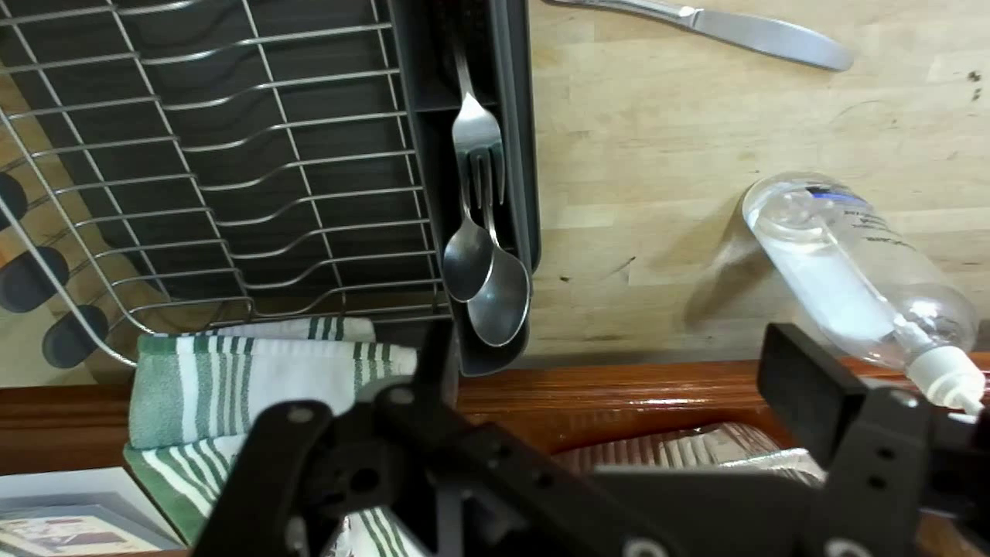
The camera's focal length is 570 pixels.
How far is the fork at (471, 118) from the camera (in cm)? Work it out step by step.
True span ≈ 2.2 cm
Endpoints: (454, 121), (493, 116)
Apparent span = √((493 - 454)² + (121 - 116)²) = 39 px
Depth = focal length · true span / apparent span = 570 · 2.2 / 39 = 32.2 cm
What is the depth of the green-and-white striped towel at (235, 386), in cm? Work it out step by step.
True span ≈ 19.3 cm
Endpoints: (131, 466), (325, 318)
Apparent span = √((325 - 131)² + (466 - 318)²) = 244 px
Depth = focal length · true span / apparent span = 570 · 19.3 / 244 = 45.1 cm
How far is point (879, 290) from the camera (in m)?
0.39
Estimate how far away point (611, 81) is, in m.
0.45
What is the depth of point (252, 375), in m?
0.45
